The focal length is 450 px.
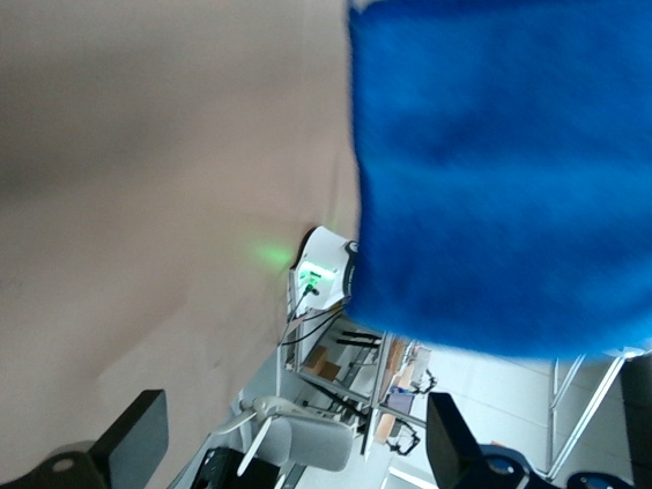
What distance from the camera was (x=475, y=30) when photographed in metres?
0.180

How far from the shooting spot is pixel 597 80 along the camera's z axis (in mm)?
176

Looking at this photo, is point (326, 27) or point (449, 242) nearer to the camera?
point (449, 242)

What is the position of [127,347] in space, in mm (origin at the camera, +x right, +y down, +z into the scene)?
(-256, 133, 573)

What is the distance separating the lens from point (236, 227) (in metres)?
0.739

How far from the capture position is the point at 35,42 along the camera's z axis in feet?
1.206

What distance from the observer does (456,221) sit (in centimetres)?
20.7

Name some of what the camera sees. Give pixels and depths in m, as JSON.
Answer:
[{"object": "towel", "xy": [518, 164], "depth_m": 0.191}]

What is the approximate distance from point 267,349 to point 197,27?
68.3 centimetres

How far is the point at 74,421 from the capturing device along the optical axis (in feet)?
1.712

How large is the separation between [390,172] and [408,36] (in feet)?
0.188

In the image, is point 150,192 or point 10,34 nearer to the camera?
point 10,34

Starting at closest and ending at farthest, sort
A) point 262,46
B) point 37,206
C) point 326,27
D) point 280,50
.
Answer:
point 37,206
point 262,46
point 280,50
point 326,27

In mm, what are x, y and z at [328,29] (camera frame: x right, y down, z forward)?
(5, -405, 845)

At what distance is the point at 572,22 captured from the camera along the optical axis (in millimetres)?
172

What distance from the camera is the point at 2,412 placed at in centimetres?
43.3

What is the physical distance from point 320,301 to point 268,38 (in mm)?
605

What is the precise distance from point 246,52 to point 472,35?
1.702 ft
